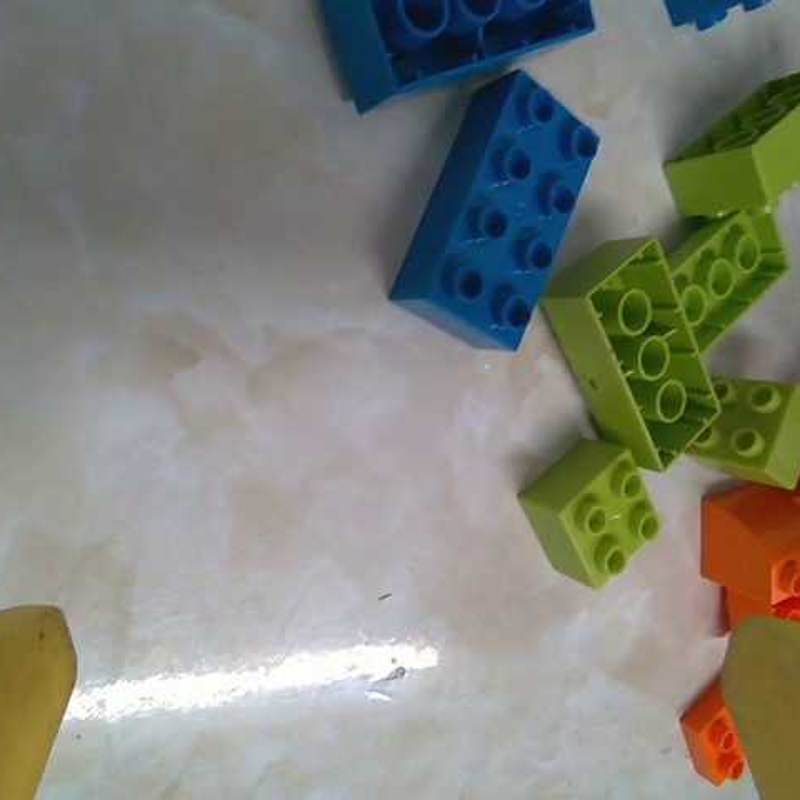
Q1. Picture a shutter sliding down over the image from the top. Which gets covered first: the square lime green brick at (x=759, y=442) or the blue brick at (x=474, y=275)?
A) the square lime green brick
B) the blue brick
A1. B

Q2. Would pulling the blue brick at (x=474, y=275) toward the square lime green brick at (x=759, y=442) mean dragging it to the left in the image?
A) no
B) yes
A2. A

Q3. Which way, left or right, would the blue brick at (x=474, y=275) travel in the picture if someone kicked it straight away from the square lime green brick at (x=759, y=442)?
A) left
B) right
A3. A

